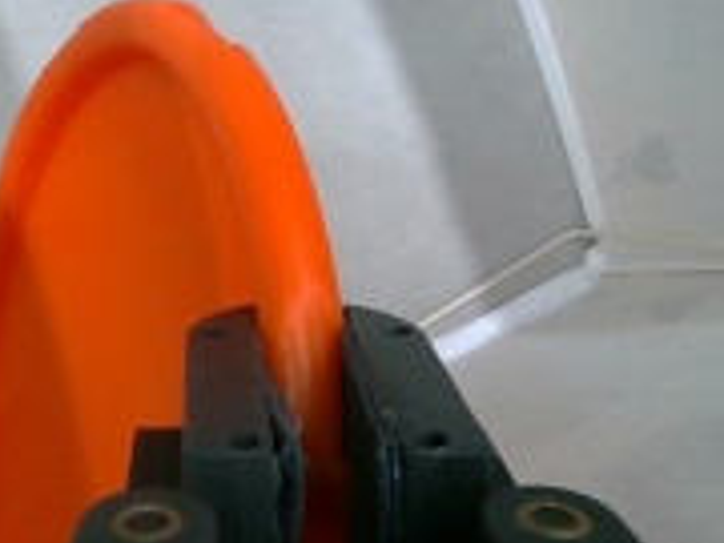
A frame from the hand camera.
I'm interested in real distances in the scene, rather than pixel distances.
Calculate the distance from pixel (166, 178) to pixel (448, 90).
Estimated: 15.9 cm.
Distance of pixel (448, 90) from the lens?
Looks like 31.4 cm.
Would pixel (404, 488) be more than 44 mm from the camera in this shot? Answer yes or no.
Yes.
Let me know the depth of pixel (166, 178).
About 17.7 cm from the camera.
